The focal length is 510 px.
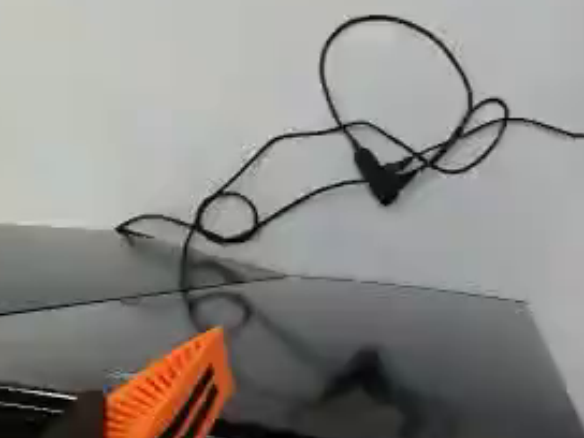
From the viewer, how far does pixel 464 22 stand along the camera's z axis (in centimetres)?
99.7

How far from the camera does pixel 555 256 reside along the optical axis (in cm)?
89.6

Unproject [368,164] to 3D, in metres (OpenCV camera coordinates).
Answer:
(0.154, -0.110, 1.037)

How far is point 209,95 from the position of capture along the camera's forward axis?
3.942ft

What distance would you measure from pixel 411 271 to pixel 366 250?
10.3 centimetres

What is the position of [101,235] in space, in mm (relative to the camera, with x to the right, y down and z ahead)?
(-360, 34, 1155)

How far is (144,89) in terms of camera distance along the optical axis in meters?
1.262

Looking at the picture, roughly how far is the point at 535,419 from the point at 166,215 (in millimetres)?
1039

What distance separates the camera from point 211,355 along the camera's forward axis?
0.178 metres

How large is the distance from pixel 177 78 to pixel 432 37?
564 mm

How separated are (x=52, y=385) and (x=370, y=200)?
814 millimetres

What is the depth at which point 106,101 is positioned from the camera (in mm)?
1296

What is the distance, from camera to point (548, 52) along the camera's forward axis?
0.929 m

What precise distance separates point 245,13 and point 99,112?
396mm

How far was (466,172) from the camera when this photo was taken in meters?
0.975

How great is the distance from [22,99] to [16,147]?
10.9cm

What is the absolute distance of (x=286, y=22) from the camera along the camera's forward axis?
1145mm

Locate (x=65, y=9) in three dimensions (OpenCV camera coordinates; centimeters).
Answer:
(-49.3, -47.5, 135.5)
